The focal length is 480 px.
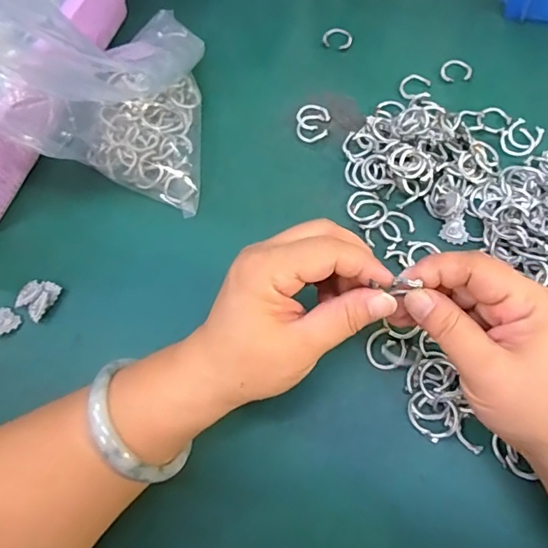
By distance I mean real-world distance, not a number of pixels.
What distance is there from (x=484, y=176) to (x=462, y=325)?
0.155m

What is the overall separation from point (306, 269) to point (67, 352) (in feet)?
0.659

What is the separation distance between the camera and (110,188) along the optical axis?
0.386 m

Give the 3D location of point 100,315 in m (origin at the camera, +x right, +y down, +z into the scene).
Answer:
(-0.118, 0.027, 0.359)

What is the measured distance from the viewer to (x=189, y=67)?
0.395m

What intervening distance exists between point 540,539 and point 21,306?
35.7cm

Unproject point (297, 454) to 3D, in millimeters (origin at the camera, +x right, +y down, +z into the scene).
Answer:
(17, 108, 307)

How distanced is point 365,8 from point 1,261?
1.211 ft

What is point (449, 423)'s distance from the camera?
29.1cm

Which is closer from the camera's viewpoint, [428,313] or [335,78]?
[428,313]

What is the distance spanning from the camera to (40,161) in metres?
0.404

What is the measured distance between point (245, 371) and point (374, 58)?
0.972ft

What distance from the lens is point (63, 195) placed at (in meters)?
0.392

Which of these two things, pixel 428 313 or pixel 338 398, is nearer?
pixel 428 313

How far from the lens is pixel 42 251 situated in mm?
377

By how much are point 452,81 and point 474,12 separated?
0.083m

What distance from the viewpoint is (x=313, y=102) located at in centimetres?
38.4

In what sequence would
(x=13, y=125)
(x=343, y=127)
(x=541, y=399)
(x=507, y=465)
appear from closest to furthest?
(x=541, y=399)
(x=507, y=465)
(x=13, y=125)
(x=343, y=127)

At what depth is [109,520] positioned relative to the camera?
0.959 feet

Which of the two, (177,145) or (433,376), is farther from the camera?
(177,145)

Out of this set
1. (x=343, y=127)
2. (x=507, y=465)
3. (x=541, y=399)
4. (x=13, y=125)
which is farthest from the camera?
(x=343, y=127)

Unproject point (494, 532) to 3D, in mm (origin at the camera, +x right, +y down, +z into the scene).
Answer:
(126, 144, 275)

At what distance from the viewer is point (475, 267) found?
0.738 ft
